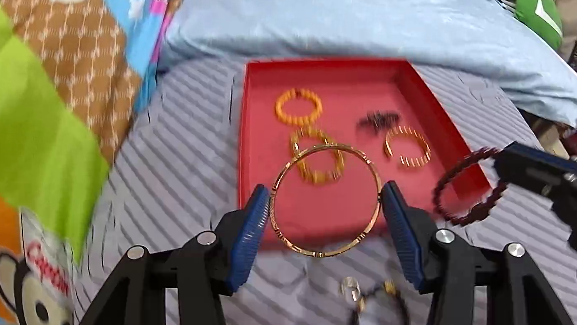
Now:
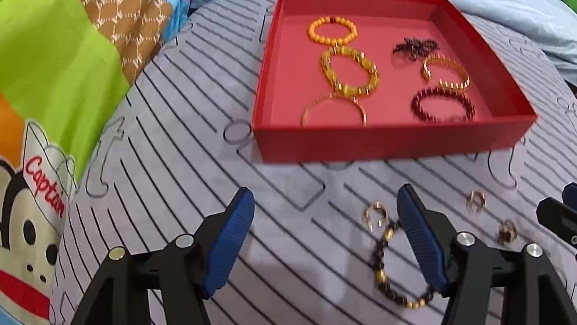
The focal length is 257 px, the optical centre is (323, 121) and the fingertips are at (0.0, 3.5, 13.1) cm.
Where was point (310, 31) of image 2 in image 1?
[277, 109]
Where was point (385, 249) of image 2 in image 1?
[359, 316]
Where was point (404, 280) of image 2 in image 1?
out of view
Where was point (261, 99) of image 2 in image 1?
[241, 190]
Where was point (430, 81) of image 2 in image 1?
[392, 159]
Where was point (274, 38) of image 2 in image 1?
[245, 122]
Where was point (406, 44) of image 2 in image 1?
[369, 120]
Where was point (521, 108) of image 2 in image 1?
[478, 181]
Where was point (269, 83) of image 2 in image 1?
[245, 173]
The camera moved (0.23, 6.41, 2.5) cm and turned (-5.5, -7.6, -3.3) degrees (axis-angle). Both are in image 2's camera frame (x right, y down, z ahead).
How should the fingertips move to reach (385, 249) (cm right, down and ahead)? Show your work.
In image 1: (359, 316)
Lens distortion: too large to triangulate
Depth ≈ 16.1 cm
Right of the camera ≈ 4.4 cm
Down from the camera ≈ 9.1 cm
From the fingertips = (right, down, depth) - fingertips = (4.4, 9.1, 16.1) - (0.0, 3.5, 13.1) = (4.4, 5.6, 3.0) cm
If I closed now, would that point be between the fingertips? no
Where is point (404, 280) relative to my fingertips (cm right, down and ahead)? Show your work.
In image 1: out of view, so can't triangulate
Depth ≈ 14.6 cm
Right of the camera ≈ 5.6 cm
Down from the camera ≈ 11.0 cm
From the fingertips = (right, down, depth) - fingertips = (5.6, 11.0, 14.6) - (0.0, 3.5, 13.1) = (5.6, 7.5, 1.5) cm
If I closed now, would that point be between the fingertips? no
